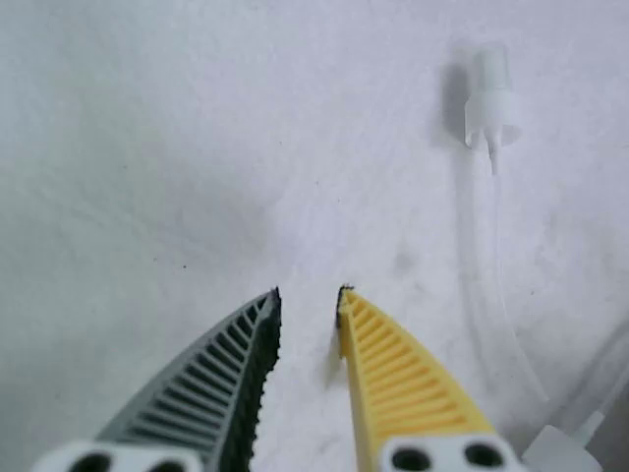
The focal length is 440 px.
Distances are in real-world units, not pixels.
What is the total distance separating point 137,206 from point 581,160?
0.213 metres

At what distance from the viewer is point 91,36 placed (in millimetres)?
205

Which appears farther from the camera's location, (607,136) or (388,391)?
(607,136)

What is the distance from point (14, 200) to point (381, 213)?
6.21 inches

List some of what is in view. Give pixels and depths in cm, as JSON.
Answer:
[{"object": "long dip tube", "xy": [498, 226], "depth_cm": 20.9}]

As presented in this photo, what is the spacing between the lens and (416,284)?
198mm

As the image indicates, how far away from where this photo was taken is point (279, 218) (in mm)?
198

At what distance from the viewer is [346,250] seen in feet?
0.651

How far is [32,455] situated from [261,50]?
0.196m

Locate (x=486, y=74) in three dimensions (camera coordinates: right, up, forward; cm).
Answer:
(8.4, 8.1, 22.0)

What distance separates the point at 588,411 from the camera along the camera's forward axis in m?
0.193

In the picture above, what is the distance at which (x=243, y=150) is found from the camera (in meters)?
0.202

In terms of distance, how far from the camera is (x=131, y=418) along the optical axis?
0.264 feet

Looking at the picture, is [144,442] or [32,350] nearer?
[144,442]

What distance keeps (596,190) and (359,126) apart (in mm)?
121

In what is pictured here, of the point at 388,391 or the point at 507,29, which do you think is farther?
the point at 507,29

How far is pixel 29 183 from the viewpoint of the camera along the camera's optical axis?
188mm

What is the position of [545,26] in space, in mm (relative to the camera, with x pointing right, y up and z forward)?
(122, 112, 236)
